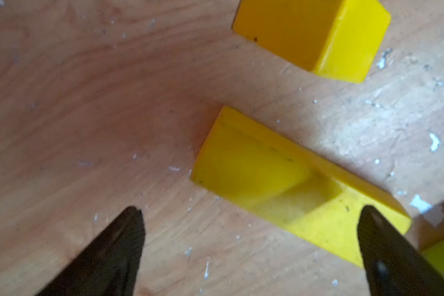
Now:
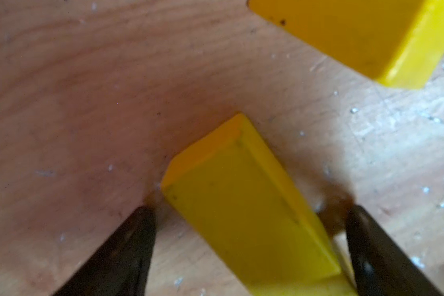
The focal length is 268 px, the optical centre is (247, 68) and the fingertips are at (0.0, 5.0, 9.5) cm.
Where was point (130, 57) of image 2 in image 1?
[149, 70]
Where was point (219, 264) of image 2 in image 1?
[221, 233]
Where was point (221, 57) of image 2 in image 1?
[215, 66]
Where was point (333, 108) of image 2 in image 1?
[299, 100]
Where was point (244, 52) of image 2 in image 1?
[231, 62]
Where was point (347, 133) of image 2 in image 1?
[312, 119]
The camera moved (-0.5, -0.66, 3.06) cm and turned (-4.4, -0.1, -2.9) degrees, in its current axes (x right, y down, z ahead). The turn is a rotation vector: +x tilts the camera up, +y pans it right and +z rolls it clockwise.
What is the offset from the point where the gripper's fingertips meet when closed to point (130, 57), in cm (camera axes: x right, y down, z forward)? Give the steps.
In image 1: (149, 70)
Lens distortion: small
Without the rotation = (149, 70) rotated by (4.4, 0.1, 2.9) degrees = (150, 44)
Disparity in x = 150 - 130 = 20 px
Pixels from centre = 150 - 247 = -97 px
Depth = (focal length × move right - pixels from centre × move ahead) / disparity = (268 × (-0.5) - (-97) × 3.06) / 20 = (-134 - (-296.82)) / 20 = 162.82 / 20 = 8.1 cm
Right of the camera = (x - centre x) × depth / focal length = (130 - 247) × 8.1 / 268 = -3.5 cm
Down from the camera = (y - centre y) × depth / focal length = (57 - 68) × 8.1 / 268 = -0.3 cm
Offset = (right, down, depth) - fingertips = (-3.5, -0.3, 8.1) - (0.0, 5.0, 9.5) = (-3.5, -5.3, -1.4) cm
Between the fingers? no
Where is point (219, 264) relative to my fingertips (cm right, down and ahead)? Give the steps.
In image 1: (221, 233)
Lens distortion: small
Without the rotation = (221, 233) rotated by (4.4, 0.1, 2.9) degrees = (215, 204)
Disparity in y = 204 - 264 = -60 px
Pixels from centre = 204 - 68 = 136 px
Depth = (focal length × move down - pixels from centre × move ahead) / disparity = (268 × (-0.66) - 136 × 3.06) / (-60) = (-176.88 - 416.16) / (-60) = -593.04 / (-60) = 9.9 cm
Right of the camera ≈ -1.0 cm
Down from the camera ≈ 6.8 cm
Offset = (right, down, depth) - fingertips = (-1.0, 6.8, 9.9) - (0.0, 5.0, 9.5) = (-1.0, 1.8, 0.4) cm
Between the fingers? maybe
